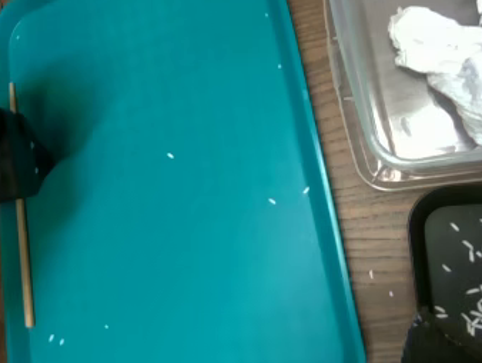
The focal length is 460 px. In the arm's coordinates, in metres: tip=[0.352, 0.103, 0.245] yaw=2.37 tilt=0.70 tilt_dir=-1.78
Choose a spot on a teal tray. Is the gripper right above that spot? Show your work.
Teal tray: pixel (194, 306)
Spot straight below the gripper: (329, 267)
Gap right in the image ≈ -0.102 m
Gap up in the image ≈ -0.033 m
Image right, in the arm's axes = (cos(yaw), sin(yaw)) = (cos(2.37), sin(2.37)) = (-0.717, 0.697)
Image up, in the arm's axes = (-sin(yaw), cos(yaw)) = (-0.697, -0.717)
Move = gap right × image right + gap up × image up = -0.102 × (-0.717, 0.697) + (-0.033) × (-0.697, -0.717) = (0.096, -0.047) m
Target = tip + move = (0.352, 0.103) + (0.096, -0.047) = (0.448, 0.056) m
Length of the move = √(0.096² + (-0.047)²) = 0.107 m
Lined up (within 0.02 m)? 0.107 ≥ 0.02, so no
